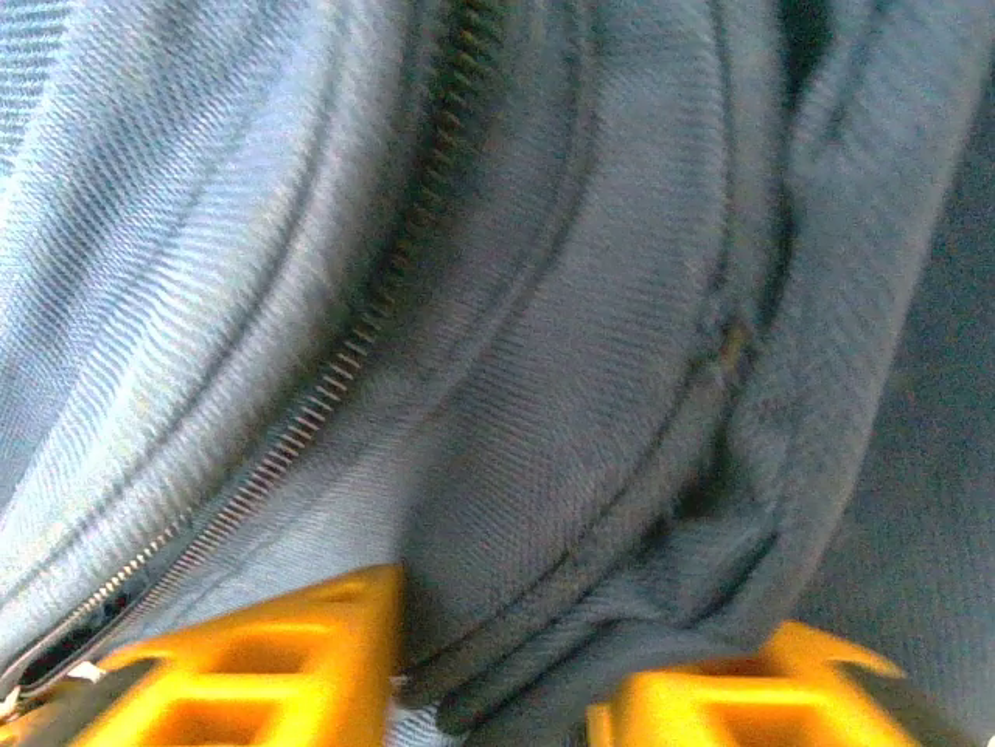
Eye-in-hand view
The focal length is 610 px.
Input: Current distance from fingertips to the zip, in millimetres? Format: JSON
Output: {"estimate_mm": 52}
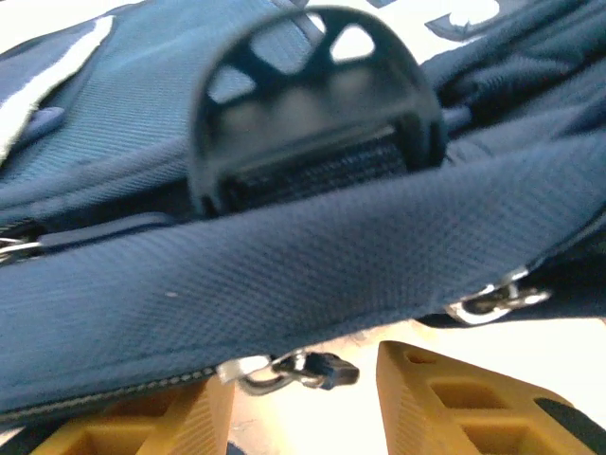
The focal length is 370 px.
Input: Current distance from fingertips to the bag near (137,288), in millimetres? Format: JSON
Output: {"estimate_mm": 55}
